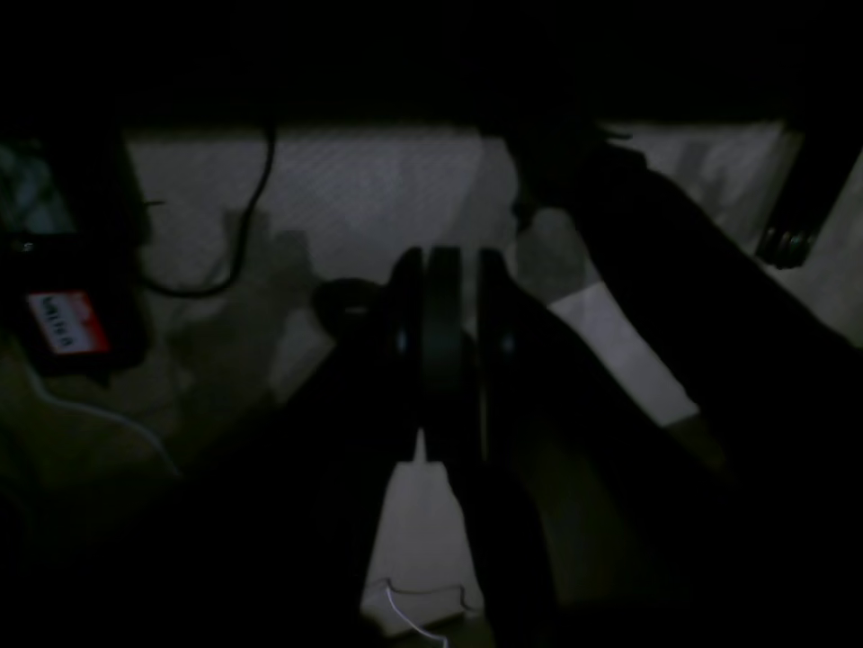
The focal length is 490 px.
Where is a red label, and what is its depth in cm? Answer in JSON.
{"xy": [66, 325], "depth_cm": 38.1}
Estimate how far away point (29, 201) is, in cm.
35.2
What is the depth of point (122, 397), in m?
0.457
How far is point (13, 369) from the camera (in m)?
0.408
